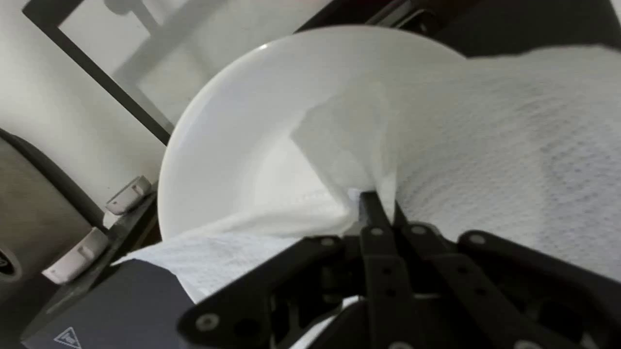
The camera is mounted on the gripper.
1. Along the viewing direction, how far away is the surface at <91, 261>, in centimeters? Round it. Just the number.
24
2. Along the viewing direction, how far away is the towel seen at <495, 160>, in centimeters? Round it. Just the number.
16
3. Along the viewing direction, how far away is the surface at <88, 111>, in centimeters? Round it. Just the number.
37
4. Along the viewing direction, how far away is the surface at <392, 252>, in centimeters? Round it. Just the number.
11
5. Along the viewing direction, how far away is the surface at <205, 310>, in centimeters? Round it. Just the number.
9
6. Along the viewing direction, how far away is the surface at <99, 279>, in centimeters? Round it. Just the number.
21
